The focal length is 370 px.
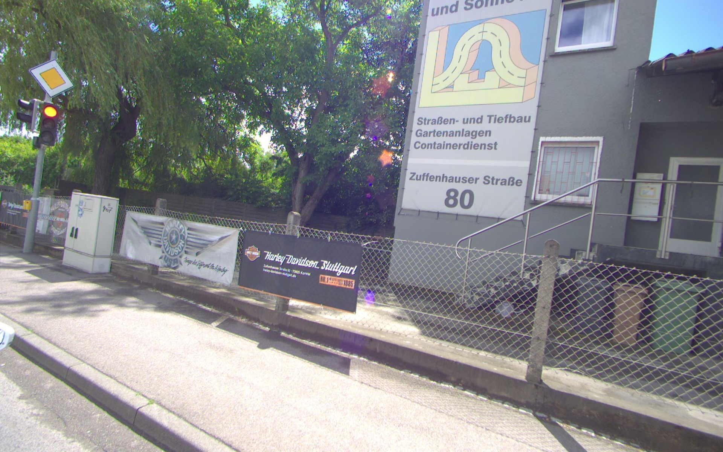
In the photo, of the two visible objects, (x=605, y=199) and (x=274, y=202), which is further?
(x=274, y=202)

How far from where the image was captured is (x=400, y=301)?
7368 millimetres

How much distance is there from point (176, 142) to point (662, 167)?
17.4m

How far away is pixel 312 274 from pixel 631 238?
23.0 ft

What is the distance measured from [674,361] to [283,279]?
5.51 metres

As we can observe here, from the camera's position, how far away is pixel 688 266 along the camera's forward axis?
223 inches

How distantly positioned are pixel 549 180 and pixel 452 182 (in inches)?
85.4

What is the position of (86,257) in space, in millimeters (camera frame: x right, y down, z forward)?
(-5013, 364, 6724)

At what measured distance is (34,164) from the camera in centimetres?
2934

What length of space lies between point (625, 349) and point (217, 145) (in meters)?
22.1

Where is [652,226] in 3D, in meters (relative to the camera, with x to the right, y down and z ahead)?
(5.94, -0.20, 7.65)

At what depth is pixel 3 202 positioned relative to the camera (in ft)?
31.7

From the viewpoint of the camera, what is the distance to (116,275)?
6.79 m

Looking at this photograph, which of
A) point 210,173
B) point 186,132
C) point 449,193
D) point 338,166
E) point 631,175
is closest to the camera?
point 631,175

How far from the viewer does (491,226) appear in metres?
8.71

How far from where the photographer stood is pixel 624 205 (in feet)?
24.5

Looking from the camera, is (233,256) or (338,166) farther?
(338,166)

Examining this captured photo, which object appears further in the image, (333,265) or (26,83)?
(26,83)

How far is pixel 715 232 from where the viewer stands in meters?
7.15

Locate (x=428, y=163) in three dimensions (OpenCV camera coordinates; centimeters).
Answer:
(169, -181, 958)

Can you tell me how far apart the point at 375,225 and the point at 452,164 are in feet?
25.9

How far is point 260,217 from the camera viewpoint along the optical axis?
1830 cm

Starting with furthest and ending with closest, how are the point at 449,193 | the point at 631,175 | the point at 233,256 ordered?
the point at 449,193 > the point at 631,175 > the point at 233,256
